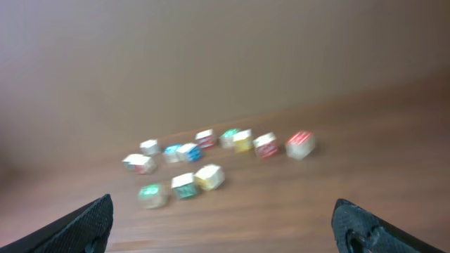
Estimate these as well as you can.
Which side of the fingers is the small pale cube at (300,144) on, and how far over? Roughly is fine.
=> Right by 13cm.
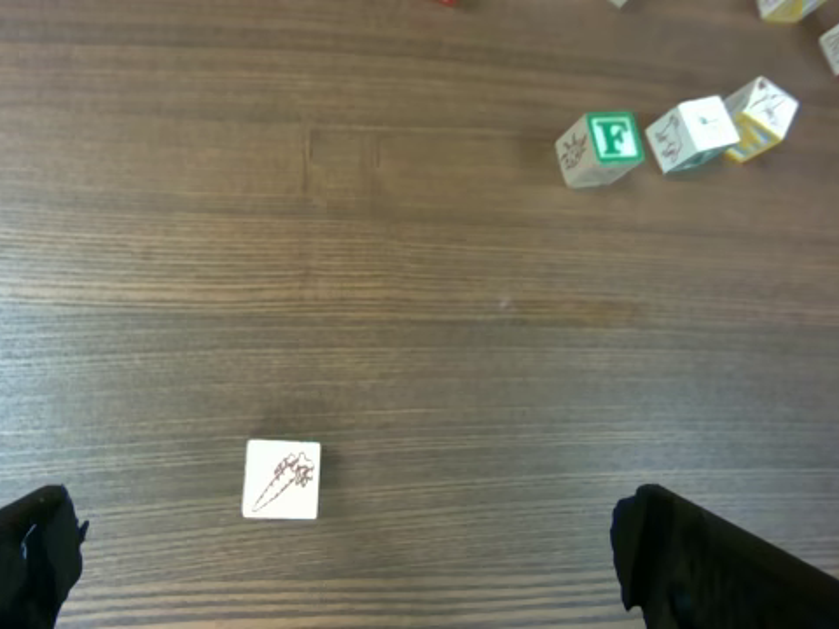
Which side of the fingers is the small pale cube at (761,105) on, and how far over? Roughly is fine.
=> Right by 23cm.
